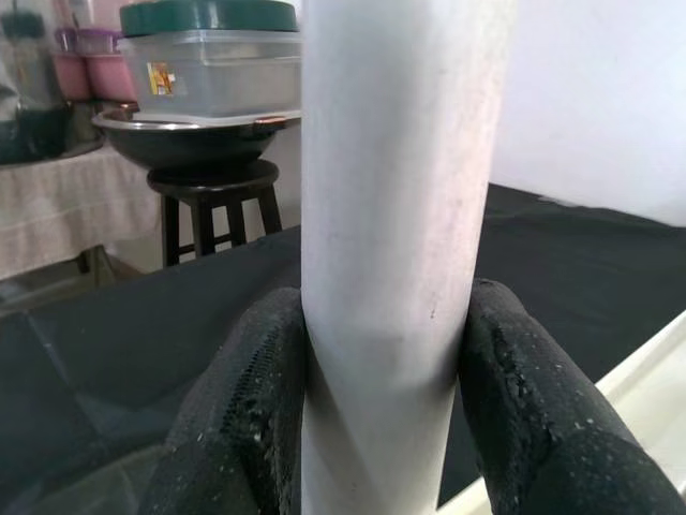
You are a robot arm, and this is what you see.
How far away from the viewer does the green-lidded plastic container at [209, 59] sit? 60.4 cm
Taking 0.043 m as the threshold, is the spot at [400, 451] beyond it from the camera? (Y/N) Y
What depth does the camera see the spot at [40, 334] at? 28.6 cm
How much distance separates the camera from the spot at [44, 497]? 18.6 cm
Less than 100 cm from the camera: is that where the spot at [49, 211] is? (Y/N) Y
